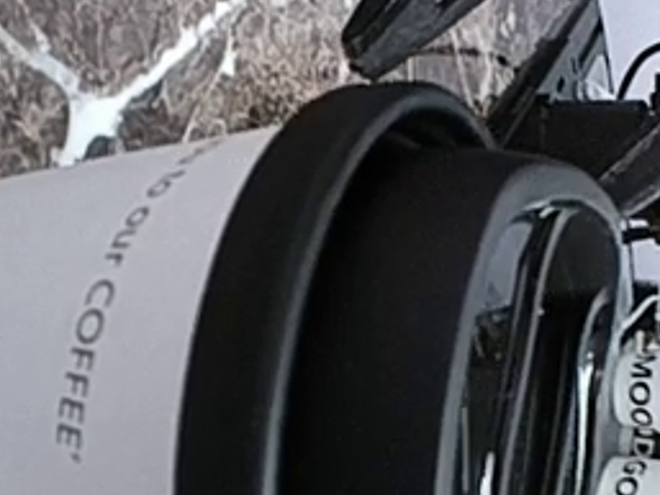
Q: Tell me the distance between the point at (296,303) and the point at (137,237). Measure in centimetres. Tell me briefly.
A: The 3D distance between the point at (296,303) and the point at (137,237) comes to 2.4 centimetres.
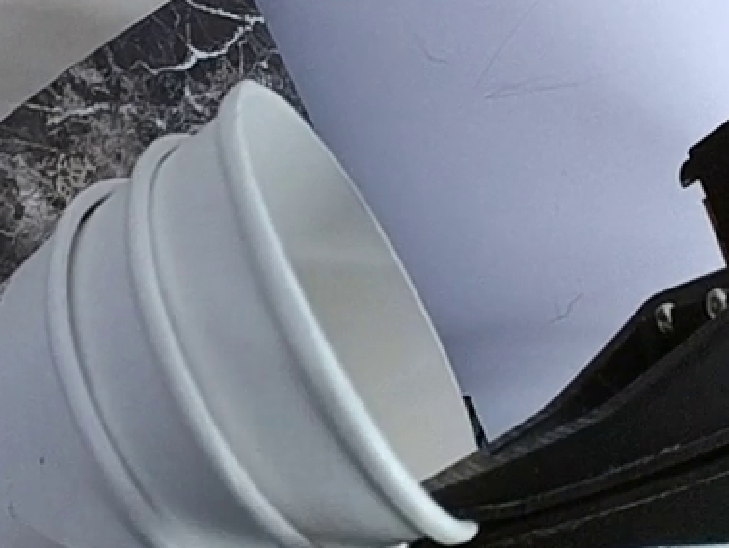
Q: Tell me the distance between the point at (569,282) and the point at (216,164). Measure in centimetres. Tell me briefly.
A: The 3D distance between the point at (569,282) and the point at (216,164) comes to 55.8 centimetres.
